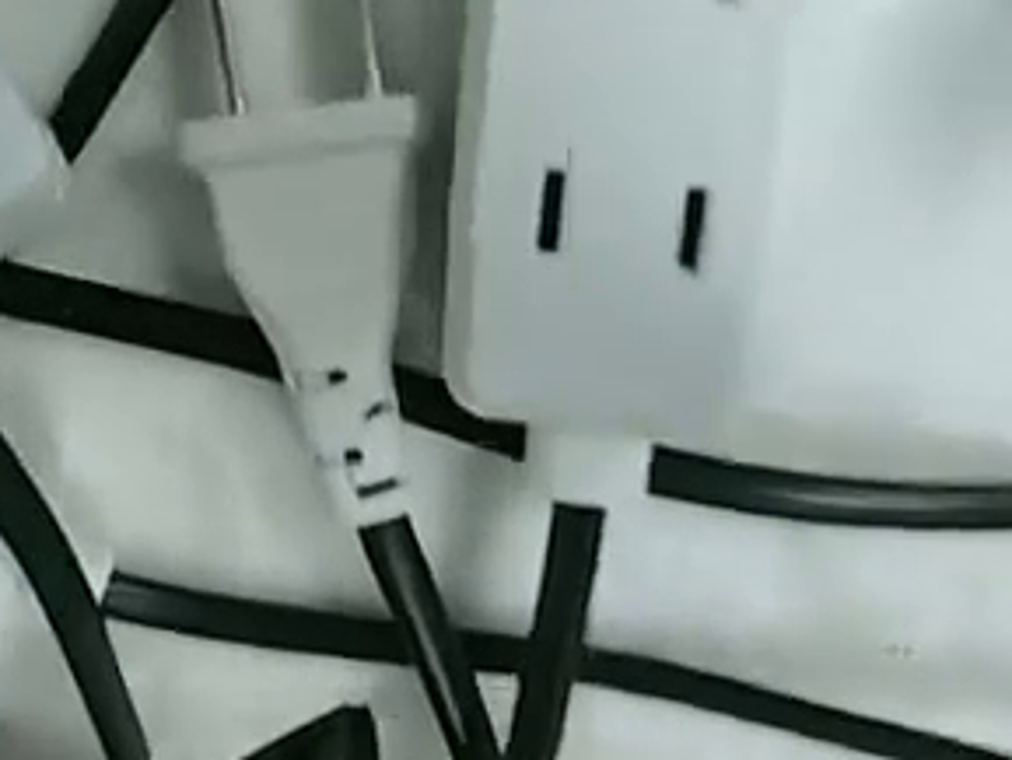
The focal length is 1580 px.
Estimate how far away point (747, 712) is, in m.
0.163
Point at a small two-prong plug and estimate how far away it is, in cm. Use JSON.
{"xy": [302, 180], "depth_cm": 13.9}
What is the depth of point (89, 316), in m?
0.153
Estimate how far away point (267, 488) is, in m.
0.161
